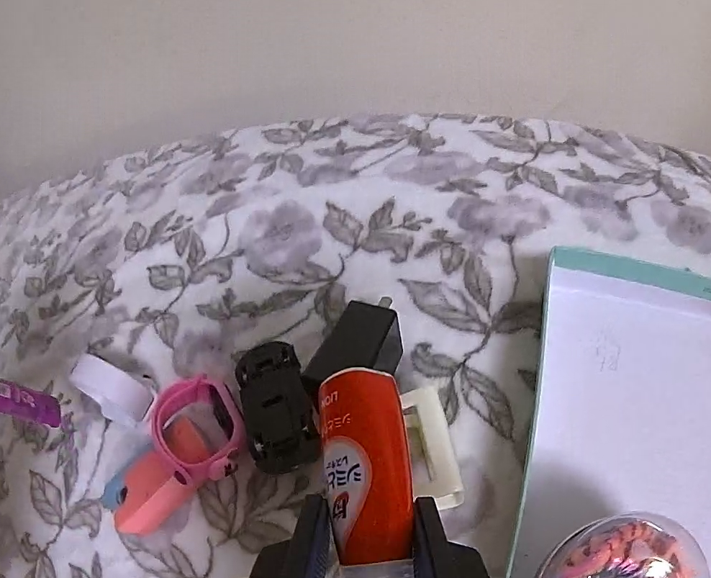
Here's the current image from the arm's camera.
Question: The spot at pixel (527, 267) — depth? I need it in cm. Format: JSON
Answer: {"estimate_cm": 26}

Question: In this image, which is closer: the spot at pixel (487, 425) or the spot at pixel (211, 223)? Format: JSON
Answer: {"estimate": "spot at pixel (487, 425)"}

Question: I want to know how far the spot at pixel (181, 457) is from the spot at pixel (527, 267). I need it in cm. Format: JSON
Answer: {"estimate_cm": 22}

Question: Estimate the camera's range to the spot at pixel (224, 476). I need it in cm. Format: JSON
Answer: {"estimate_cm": 21}

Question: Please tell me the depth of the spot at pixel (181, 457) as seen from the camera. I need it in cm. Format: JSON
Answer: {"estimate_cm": 20}

